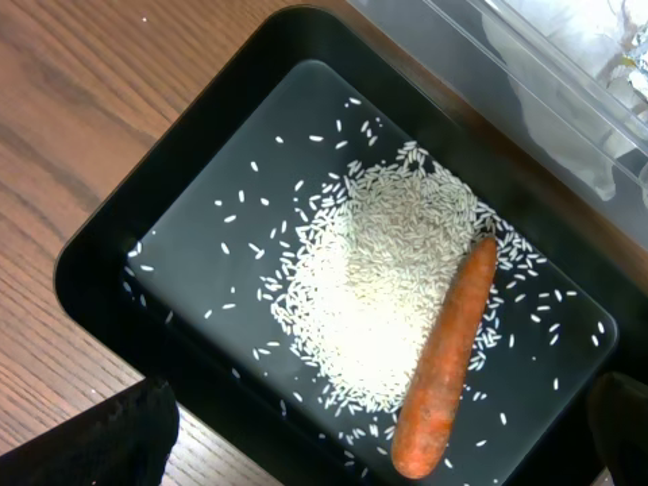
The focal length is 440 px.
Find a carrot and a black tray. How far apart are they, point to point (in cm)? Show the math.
Carrot: pixel (425, 420), depth ≈ 22.3 cm
Black tray: pixel (303, 47), depth ≈ 23.2 cm
Offset across the image ≈ 20.5 cm
Depth offset = 23.2 - 22.3 = 0.9 cm
Straight-line distance = sqrt(offset across the image^2 + depth offset^2) = sqrt(20.5^2 + 0.9^2) = 20.5 cm
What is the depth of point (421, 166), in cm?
24.8
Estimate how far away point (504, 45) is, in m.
0.17
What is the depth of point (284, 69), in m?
0.24
